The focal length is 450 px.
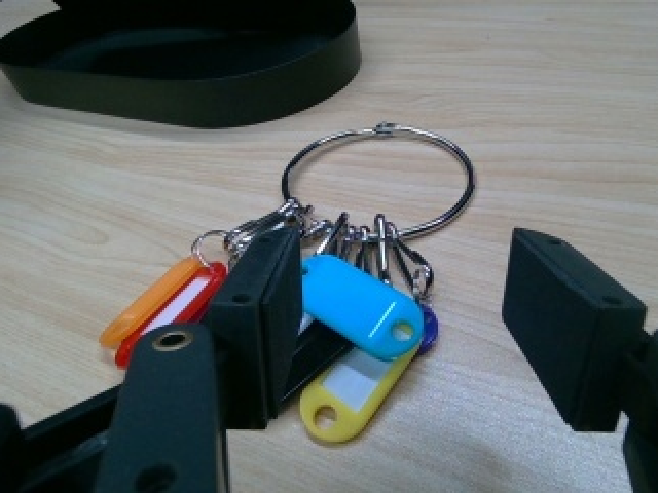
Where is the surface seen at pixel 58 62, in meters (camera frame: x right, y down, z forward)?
(-0.230, -0.158, 0.401)

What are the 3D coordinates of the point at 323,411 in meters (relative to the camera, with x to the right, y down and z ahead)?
(-0.001, 0.050, 0.135)

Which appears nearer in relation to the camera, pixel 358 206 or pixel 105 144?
pixel 358 206

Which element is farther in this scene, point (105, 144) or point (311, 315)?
point (105, 144)

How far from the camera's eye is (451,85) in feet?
0.878

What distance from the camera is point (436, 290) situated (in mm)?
160

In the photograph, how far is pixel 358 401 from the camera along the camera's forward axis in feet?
0.427

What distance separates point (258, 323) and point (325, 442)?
0.240 feet

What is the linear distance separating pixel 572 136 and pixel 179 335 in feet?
0.696

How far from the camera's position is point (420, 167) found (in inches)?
8.41

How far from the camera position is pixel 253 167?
237 mm

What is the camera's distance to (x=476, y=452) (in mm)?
119

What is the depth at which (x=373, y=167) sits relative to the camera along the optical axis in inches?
8.66

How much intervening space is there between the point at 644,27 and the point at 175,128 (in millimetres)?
318

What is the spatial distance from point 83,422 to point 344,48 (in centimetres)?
25.8

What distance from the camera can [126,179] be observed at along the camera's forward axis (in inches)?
9.79

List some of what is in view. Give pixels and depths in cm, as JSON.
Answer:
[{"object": "blue tag", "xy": [360, 317], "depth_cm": 13.5}]

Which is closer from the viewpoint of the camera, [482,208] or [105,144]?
[482,208]
